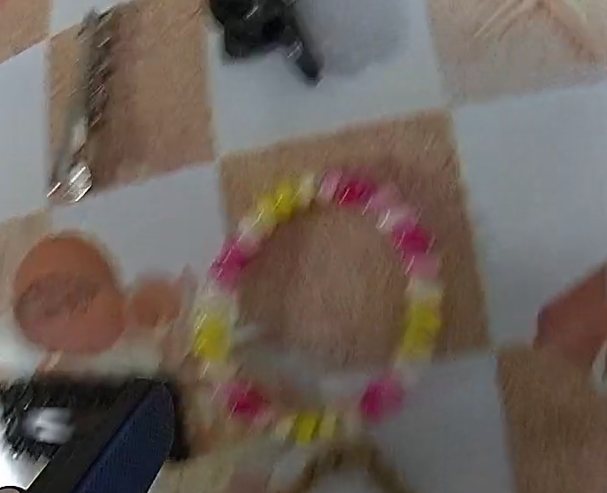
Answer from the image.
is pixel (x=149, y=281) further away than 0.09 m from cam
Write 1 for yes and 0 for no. 1
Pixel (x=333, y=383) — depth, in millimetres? 143 mm
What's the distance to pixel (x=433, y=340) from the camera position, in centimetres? 13.5 cm
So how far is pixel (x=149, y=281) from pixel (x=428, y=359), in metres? 0.084 m
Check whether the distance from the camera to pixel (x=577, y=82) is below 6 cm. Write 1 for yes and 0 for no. 0
